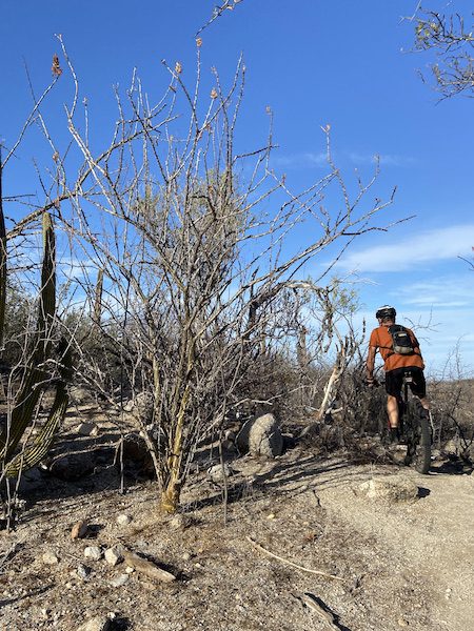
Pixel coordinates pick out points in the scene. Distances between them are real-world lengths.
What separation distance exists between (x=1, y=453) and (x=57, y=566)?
1210 mm

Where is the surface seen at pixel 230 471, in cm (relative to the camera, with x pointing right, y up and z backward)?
(-6, -148, -528)

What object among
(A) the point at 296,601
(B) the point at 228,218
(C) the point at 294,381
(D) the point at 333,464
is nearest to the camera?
(A) the point at 296,601

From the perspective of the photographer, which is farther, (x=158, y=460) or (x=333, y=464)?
(x=333, y=464)

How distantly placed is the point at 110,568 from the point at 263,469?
2214 millimetres

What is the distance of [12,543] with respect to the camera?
156 inches

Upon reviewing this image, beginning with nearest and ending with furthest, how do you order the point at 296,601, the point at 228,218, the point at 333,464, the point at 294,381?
the point at 296,601 < the point at 228,218 < the point at 333,464 < the point at 294,381

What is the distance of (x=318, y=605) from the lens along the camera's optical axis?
3.22 m

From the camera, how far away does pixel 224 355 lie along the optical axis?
4328mm

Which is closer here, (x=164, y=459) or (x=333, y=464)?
(x=164, y=459)

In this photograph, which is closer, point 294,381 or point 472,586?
point 472,586

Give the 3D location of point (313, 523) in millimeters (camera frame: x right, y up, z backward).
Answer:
(592, -1613, -4340)

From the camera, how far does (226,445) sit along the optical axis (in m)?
6.15

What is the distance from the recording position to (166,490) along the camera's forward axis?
438cm

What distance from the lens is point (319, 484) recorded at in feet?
16.7

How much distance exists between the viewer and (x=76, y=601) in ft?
10.6

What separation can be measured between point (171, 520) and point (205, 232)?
7.11ft

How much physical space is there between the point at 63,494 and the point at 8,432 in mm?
802

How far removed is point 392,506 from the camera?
15.3 feet

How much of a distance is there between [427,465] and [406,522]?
1155 millimetres

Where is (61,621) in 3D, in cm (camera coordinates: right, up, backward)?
(-95, -166, -303)

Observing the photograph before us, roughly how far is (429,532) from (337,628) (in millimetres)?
1564

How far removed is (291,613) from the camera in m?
3.14
